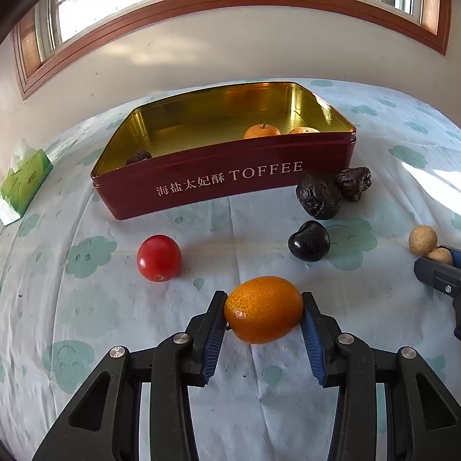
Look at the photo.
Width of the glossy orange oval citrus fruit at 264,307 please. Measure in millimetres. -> 38mm
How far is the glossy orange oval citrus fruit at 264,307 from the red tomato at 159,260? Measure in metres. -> 0.071m
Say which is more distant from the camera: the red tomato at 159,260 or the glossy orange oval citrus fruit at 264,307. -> the red tomato
